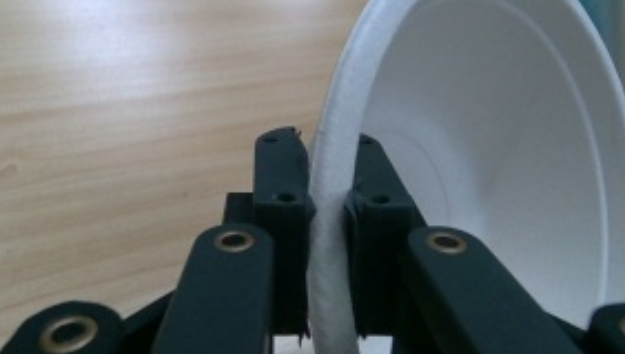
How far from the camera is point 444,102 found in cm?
18.2

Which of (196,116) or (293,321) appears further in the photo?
(196,116)

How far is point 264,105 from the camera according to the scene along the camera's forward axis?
0.997 feet

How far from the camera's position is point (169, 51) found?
1.026 ft

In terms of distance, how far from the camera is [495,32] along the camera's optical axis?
6.77 inches

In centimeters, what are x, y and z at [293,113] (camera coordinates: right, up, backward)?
(-1.2, 4.0, -30.6)

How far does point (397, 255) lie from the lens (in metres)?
0.085

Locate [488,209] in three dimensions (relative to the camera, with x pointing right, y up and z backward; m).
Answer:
(0.071, -0.013, -0.200)

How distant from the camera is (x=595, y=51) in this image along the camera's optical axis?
0.584 ft

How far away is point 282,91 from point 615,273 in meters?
0.209

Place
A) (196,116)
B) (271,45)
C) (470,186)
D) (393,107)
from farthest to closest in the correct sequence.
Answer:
1. (271,45)
2. (196,116)
3. (470,186)
4. (393,107)

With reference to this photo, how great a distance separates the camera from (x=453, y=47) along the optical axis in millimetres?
171

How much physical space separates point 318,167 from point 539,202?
138 millimetres

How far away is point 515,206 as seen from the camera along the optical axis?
0.652 feet

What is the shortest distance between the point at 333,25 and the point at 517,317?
0.364 metres

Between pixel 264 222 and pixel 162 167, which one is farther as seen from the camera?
pixel 162 167

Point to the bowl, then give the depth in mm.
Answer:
(497, 133), 193 mm

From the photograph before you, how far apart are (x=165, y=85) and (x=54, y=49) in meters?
0.071
